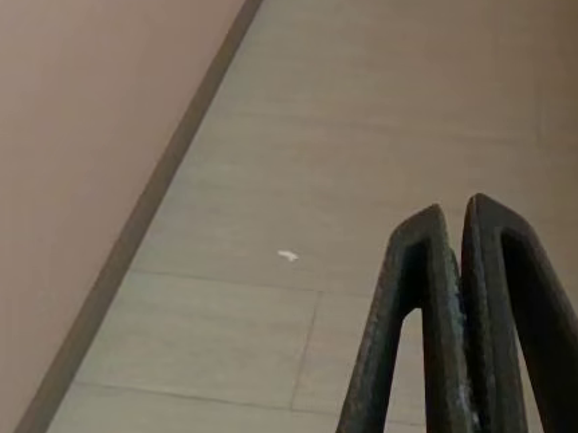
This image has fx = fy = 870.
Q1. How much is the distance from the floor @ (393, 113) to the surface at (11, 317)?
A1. 2.3 feet.

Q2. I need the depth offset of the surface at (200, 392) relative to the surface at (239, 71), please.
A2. -1.6 feet.

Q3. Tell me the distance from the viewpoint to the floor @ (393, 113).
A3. 4.5 feet.

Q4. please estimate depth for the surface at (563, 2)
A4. 5.3 feet.

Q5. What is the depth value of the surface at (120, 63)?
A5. 3.5 feet.

